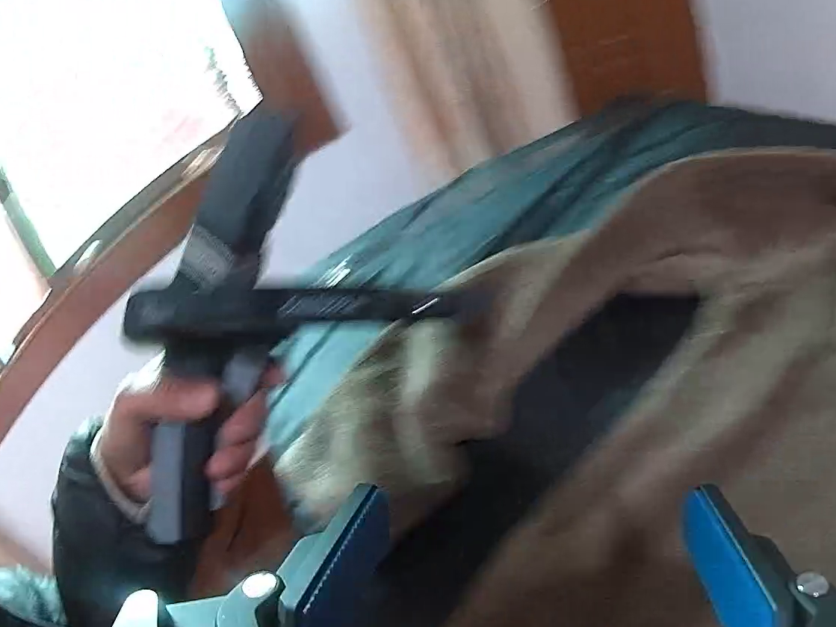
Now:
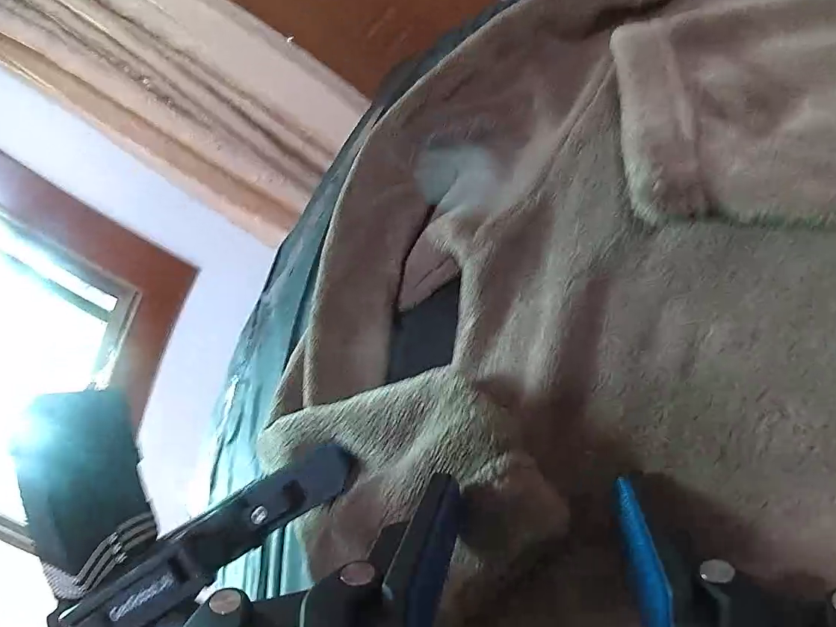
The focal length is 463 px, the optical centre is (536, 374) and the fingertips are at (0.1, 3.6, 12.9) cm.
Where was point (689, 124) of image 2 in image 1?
out of view
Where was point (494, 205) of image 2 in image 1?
[744, 273]
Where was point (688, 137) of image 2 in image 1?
out of view
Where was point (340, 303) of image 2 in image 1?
[587, 270]
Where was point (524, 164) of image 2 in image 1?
[768, 260]
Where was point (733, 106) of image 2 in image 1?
out of view
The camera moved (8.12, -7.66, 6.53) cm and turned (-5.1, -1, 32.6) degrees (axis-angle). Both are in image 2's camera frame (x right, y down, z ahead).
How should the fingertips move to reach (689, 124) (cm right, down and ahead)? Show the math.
Match in image 1: out of view, so can't triangulate
Estimated depth ≈ 13.2 cm
Right of the camera ≈ 5.1 cm
Down from the camera ≈ -8.4 cm
Offset = (right, down, depth) - fingertips = (5.1, -8.4, 13.2) - (0.1, 3.6, 12.9) = (5.0, -12.0, 0.3) cm
Between the fingers? no
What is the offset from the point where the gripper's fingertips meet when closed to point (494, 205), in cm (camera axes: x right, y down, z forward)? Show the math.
Match in image 1: (744, 273)
Lens distortion: too large to triangulate
Estimated depth ≈ 19.3 cm
Right of the camera ≈ -1.9 cm
Down from the camera ≈ -7.5 cm
Offset = (right, down, depth) - fingertips = (-1.9, -7.5, 19.3) - (0.1, 3.6, 12.9) = (-2.0, -11.1, 6.4) cm
Between the fingers? no
